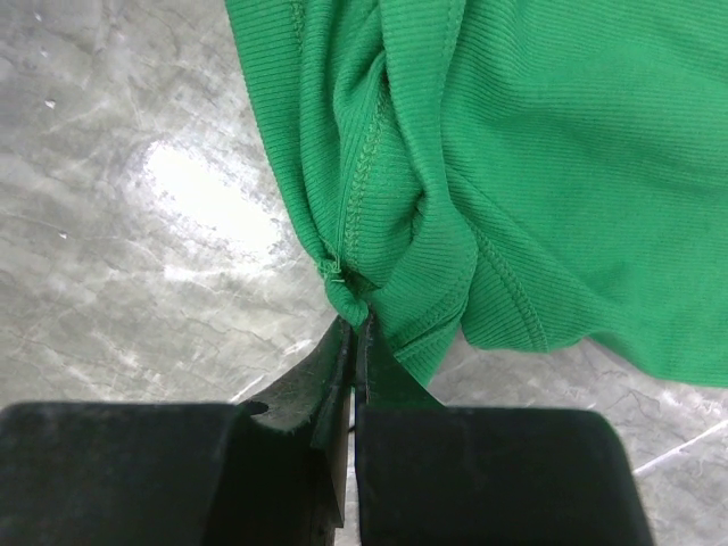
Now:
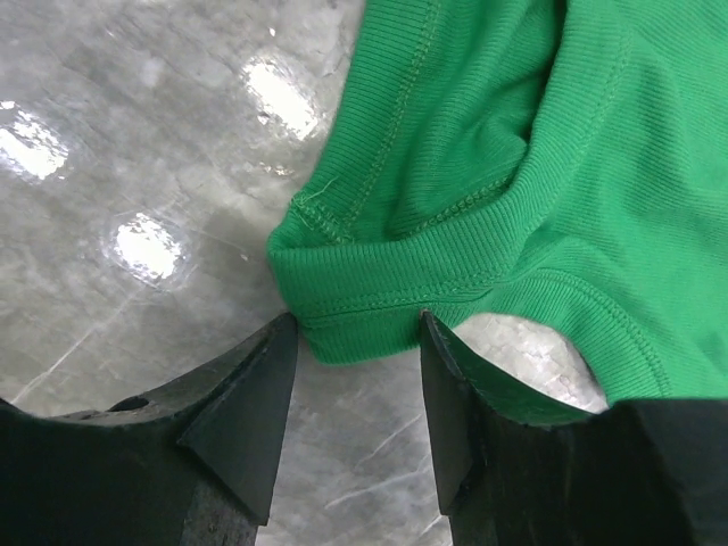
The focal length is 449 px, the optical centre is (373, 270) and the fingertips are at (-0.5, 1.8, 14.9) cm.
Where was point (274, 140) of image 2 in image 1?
[65, 123]
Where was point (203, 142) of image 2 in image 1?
[3, 134]
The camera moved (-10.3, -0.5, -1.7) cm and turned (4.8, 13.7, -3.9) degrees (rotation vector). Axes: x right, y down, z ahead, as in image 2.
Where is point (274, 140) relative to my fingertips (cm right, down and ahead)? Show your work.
In image 1: (65, 123)
Lens distortion: small
Corrected for the turn = (65, 123) rotated by (-4.8, -13.7, 3.9) degrees = (-102, 107)
Shift in x = -102 - 274 = -376 px
Pixels from centre = -102 - 373 = -475 px
Depth = (focal length * move right - pixels from centre * move ahead) / shift = (449 * (-10.3) - (-475) * (-1.7)) / (-376) = (-4624.7 - 807.5) / (-376) = -5432.2 / (-376) = 14.4 cm
Right of the camera = (x - centre x) * depth / focal length = (274 - 373) * 14.4 / 449 = -3.2 cm
Down from the camera = (y - centre y) * depth / focal length = (140 - 270) * 14.4 / 449 = -4.2 cm
From the fingertips = (right, down, depth) - fingertips = (-3.2, -4.2, 14.4) - (-0.5, 1.8, 14.9) = (-2.7, -6.0, -0.5) cm
Would closing now pinch that exact spot? no
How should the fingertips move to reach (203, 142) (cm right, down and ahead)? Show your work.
In image 1: (3, 134)
Lens distortion: small
Corrected for the turn = (3, 134) rotated by (-4.8, -13.7, 3.9) degrees = (-198, 108)
Shift in x = -198 - 203 = -401 px
Pixels from centre = -198 - 373 = -571 px
Depth = (focal length * move right - pixels from centre * move ahead) / shift = (449 * (-10.3) - (-571) * (-1.7)) / (-401) = (-4624.7 - 970.7) / (-401) = -5595.4 / (-401) = 14.0 cm
Right of the camera = (x - centre x) * depth / focal length = (203 - 373) * 14.0 / 449 = -5.3 cm
Down from the camera = (y - centre y) * depth / focal length = (142 - 270) * 14.0 / 449 = -4.0 cm
From the fingertips = (right, down, depth) - fingertips = (-5.3, -4.0, 14.0) - (-0.5, 1.8, 14.9) = (-4.8, -5.8, -0.9) cm
Would closing now pinch that exact spot? no
